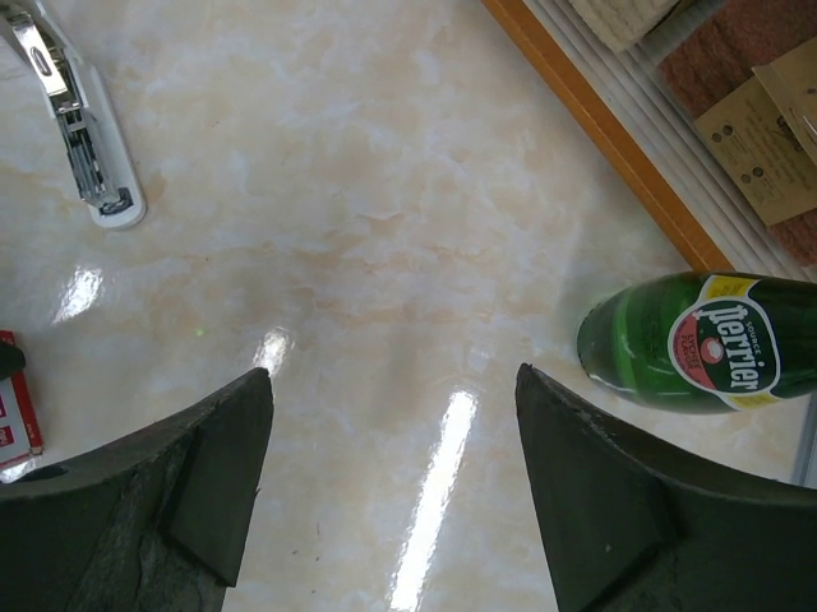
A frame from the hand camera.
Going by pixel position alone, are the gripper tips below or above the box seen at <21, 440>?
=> Above.
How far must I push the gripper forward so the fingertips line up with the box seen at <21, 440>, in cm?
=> Approximately 4.0 centimeters.
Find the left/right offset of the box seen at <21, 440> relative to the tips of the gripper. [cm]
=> Left by 21.0 centimeters.
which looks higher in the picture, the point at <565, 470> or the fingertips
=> The fingertips.
